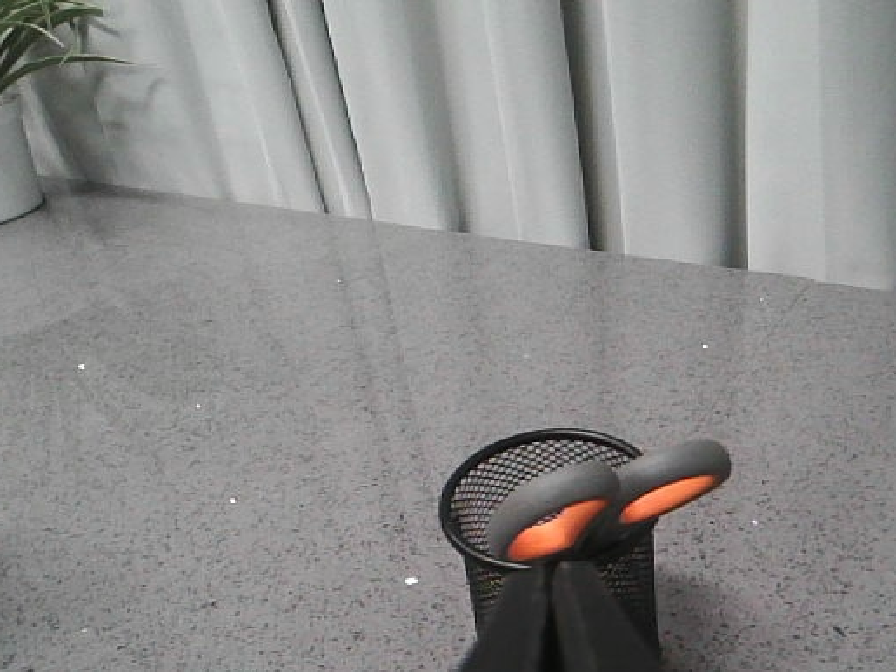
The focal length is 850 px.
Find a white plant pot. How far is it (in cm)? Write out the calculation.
Pixel: (14, 190)
Edges: (16, 98), (16, 216)
Apparent span = 216 - 98 = 118 px
Real span: about 14.9 cm
Depth = focal length * real span / apparent span = 850 * 14.9 / 118 = 107.3 cm
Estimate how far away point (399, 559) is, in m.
0.455
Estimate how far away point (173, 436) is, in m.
0.588
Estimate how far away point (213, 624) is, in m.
0.427
